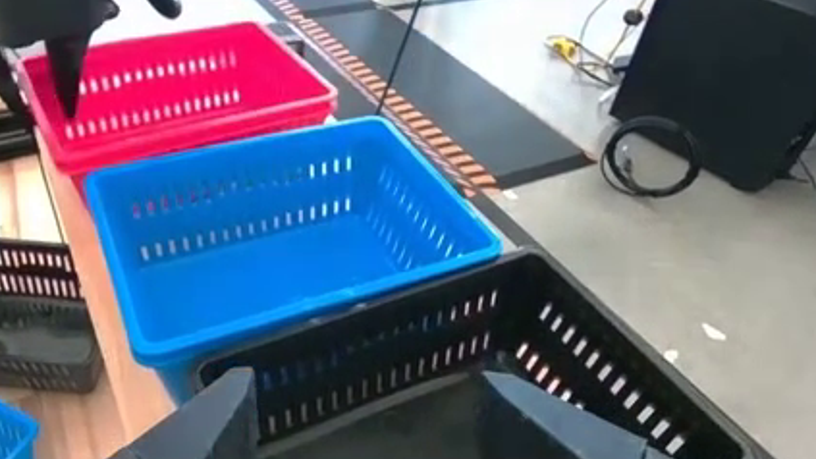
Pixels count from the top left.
<question>To back away from the red basket at pixel [199, 87], should the gripper move toward the left or right side of the image?
[A] right
[B] left</question>
<answer>A</answer>
<question>Moving the red basket at pixel [199, 87] the least distance sideways to touch a side border, which border, right or left, would it touch?
[A] right
[B] left</question>
<answer>B</answer>
<question>If this photo were printed as a transparency, would the blue basket at pixel [269, 228] appear on the left or right when viewed face-up?
[A] left
[B] right</question>
<answer>A</answer>
